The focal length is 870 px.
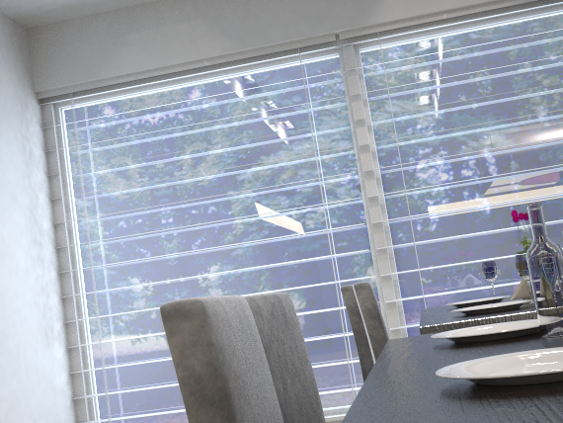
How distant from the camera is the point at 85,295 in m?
4.98

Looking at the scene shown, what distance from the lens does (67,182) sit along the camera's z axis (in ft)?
16.4

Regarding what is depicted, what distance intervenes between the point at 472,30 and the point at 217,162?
157cm

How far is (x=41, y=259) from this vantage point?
4714mm

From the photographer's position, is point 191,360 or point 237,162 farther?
point 237,162

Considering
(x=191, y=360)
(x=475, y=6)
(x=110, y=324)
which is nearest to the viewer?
(x=191, y=360)

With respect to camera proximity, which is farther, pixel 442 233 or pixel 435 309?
pixel 442 233

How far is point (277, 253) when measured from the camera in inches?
190

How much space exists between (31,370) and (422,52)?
2.66m

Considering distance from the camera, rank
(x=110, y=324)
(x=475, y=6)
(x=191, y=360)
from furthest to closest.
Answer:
1. (x=110, y=324)
2. (x=475, y=6)
3. (x=191, y=360)

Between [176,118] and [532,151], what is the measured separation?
6.45ft

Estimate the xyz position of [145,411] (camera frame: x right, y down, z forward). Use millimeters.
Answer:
(-756, 1109, 4873)

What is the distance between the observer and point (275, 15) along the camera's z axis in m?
4.75

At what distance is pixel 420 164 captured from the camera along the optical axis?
474cm

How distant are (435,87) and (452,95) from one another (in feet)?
0.34

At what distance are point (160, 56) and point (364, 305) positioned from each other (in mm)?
2936

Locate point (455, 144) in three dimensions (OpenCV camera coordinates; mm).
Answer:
(933, -359, 4715)

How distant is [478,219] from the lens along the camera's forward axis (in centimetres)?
467

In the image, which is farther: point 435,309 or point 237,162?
point 237,162

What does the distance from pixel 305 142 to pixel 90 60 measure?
131 centimetres

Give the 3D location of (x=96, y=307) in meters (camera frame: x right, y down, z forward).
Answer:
(-1.06, 0.55, 4.96)

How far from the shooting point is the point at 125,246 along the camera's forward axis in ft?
16.3

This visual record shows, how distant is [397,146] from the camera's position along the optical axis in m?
4.76
